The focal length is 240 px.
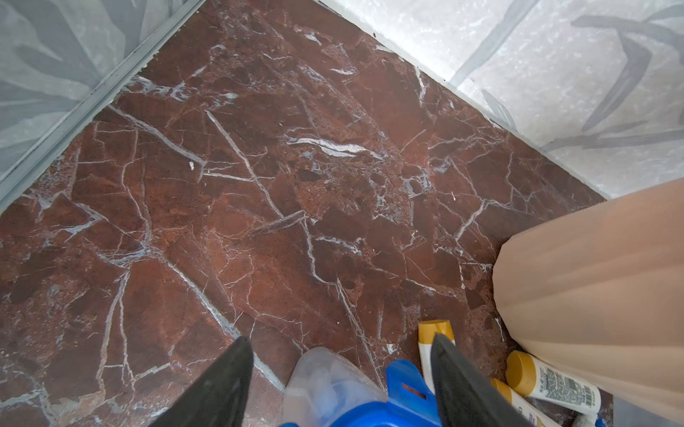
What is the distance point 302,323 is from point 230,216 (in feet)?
0.421

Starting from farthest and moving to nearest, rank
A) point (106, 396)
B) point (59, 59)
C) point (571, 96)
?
point (571, 96)
point (59, 59)
point (106, 396)

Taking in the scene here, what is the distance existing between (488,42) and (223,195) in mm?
408

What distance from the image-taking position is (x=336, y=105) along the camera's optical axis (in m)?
0.317

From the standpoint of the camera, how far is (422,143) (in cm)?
34.3

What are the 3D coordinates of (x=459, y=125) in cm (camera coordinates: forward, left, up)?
(37.1, -18.4, 12.6)

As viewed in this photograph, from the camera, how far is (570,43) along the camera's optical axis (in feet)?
1.014

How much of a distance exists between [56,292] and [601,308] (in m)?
0.451

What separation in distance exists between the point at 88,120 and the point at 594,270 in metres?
0.482

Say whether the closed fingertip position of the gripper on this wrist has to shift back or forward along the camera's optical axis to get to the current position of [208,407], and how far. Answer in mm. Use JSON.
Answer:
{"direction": "back", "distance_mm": 29}

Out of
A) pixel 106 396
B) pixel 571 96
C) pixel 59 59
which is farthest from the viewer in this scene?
pixel 571 96

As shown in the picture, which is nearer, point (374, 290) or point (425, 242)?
point (374, 290)

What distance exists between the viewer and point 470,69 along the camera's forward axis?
384mm

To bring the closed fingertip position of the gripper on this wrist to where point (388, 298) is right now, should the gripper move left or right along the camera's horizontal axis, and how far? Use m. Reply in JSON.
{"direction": "right", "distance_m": 0.056}

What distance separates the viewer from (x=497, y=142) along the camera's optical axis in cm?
38.6

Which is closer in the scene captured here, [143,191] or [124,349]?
[124,349]

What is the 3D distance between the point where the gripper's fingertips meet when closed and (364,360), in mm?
188

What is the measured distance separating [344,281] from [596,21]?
416 millimetres

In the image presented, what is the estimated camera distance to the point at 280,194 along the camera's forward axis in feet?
0.887

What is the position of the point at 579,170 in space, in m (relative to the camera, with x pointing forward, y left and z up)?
(0.433, -0.433, 0.072)

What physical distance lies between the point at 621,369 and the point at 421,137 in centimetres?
28.8

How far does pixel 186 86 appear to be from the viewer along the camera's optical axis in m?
0.269

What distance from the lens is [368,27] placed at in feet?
1.217

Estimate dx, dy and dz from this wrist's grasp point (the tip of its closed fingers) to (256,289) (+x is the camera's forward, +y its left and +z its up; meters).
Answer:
(0.146, 0.084, -0.022)

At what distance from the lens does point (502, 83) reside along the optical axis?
38.1 centimetres

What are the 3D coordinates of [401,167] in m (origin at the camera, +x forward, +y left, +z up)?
(0.323, -0.083, 0.057)

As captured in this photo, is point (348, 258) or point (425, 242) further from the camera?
point (425, 242)
